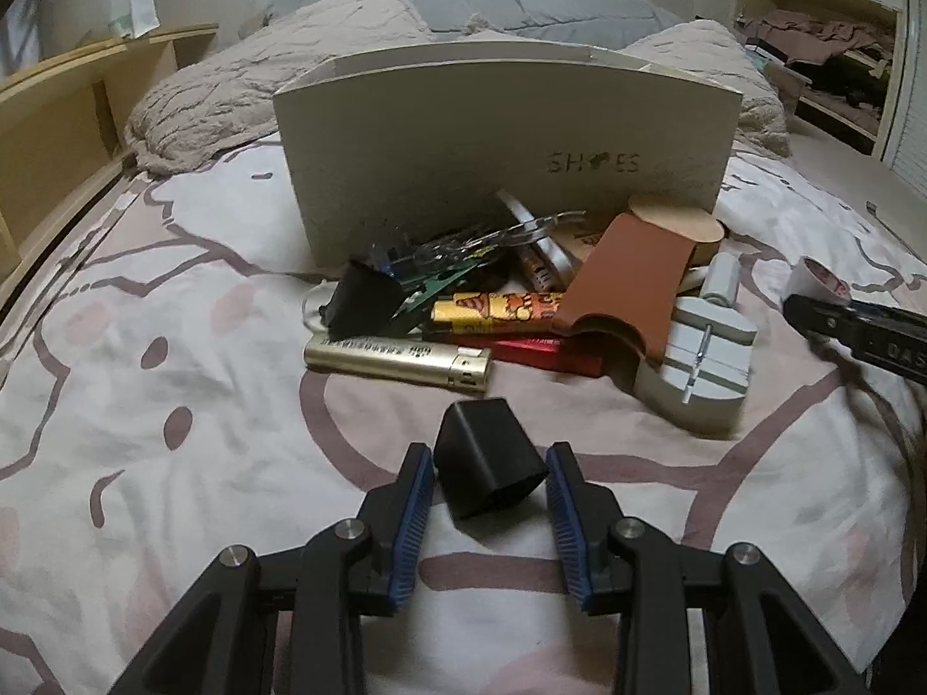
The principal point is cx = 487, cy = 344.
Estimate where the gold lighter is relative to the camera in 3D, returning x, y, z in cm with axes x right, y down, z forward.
(-1.9, 0.4, 15.3)

